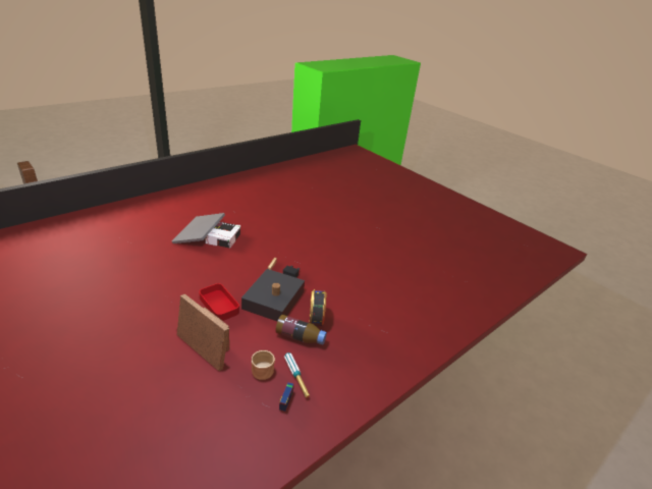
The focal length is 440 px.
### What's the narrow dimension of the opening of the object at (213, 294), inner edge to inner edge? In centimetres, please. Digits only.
5.9

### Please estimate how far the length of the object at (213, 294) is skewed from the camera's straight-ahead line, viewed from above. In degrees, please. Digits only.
41

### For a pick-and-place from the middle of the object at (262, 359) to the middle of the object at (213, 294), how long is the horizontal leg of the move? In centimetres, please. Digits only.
24.2

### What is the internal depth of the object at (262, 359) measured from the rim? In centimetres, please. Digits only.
3.2

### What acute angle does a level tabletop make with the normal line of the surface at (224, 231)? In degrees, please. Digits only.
90

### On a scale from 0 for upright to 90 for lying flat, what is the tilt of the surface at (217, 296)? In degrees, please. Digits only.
89

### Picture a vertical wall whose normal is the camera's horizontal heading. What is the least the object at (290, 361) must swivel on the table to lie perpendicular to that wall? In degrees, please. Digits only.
28

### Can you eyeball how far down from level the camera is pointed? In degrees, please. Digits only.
33

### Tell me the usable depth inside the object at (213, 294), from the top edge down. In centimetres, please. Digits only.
2.1

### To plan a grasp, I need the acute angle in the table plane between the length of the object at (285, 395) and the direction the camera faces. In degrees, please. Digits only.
11

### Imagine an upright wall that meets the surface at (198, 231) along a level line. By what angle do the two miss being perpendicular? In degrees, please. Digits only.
19

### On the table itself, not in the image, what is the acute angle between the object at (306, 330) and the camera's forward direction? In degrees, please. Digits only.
74

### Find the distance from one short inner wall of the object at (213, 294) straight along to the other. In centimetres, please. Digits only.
10.9

